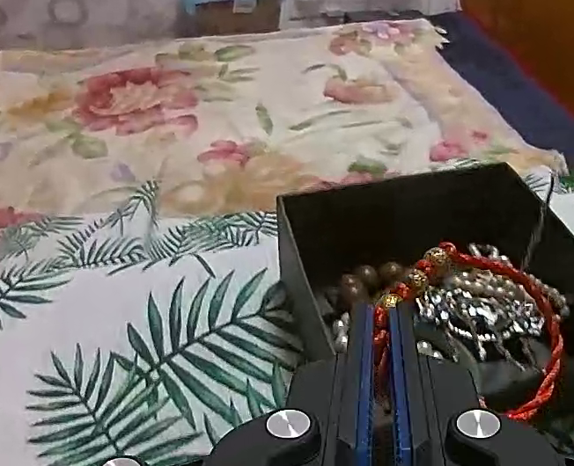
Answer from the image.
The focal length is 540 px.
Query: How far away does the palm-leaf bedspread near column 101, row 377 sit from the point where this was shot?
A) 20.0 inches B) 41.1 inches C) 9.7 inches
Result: C
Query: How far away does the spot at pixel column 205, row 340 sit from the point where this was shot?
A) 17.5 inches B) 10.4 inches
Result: B
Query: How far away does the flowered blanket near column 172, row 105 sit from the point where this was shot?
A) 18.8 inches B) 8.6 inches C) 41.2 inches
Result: C
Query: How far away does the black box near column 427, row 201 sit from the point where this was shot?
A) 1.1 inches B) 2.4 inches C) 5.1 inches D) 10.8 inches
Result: D
